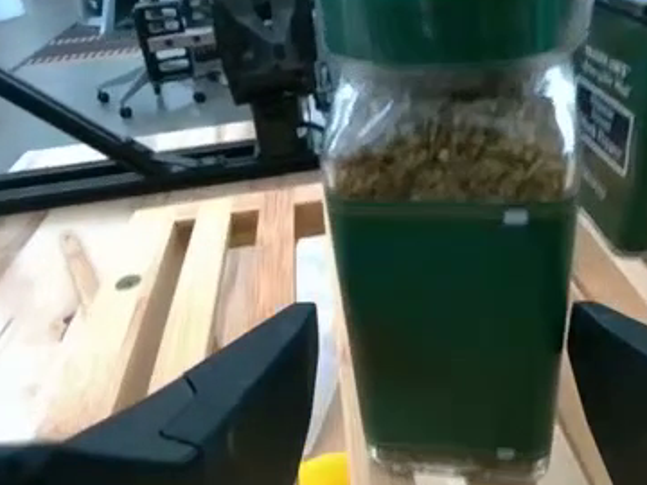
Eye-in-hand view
Q: Tell me the distance between the camera and pixel column 340, row 164. Use cm.
A: 9.0 cm
Q: the depth at pixel column 372, row 216, in cm?
A: 9.0 cm
Q: Tell me the distance from the viewpoint to pixel column 520, row 29. Use cm.
A: 7.2 cm
Q: which one is more distant pixel column 367, row 175 or pixel column 624, row 63
A: Pixel column 624, row 63
